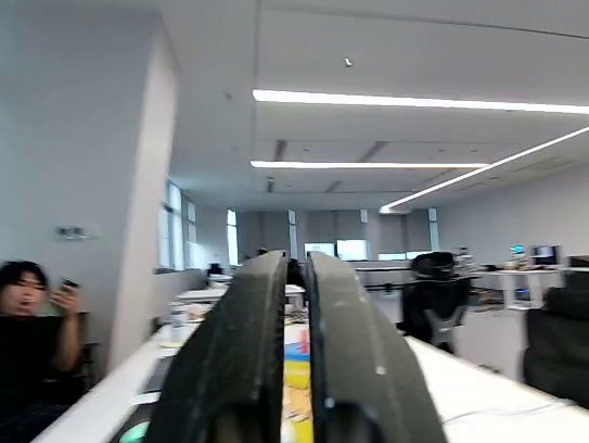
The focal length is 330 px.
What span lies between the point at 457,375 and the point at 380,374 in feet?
3.509

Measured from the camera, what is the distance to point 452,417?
69.9 cm

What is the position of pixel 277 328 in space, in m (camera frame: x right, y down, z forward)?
(-0.004, 0.022, 0.065)

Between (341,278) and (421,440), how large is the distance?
33 millimetres

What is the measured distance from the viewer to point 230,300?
0.071 m

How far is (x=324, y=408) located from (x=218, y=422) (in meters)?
0.018

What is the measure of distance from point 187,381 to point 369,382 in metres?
0.033

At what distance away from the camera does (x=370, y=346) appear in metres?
0.061

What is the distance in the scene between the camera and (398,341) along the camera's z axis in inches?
2.56

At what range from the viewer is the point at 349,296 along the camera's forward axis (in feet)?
0.229

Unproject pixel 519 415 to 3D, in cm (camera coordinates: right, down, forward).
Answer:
(48.4, 41.8, 69.1)

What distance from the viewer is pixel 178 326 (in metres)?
1.448

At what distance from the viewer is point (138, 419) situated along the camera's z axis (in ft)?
2.389

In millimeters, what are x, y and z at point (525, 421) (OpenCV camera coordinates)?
(478, 415, 662)

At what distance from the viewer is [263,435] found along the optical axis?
0.054 metres

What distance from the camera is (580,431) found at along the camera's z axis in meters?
0.613

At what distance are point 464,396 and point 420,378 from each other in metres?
0.924
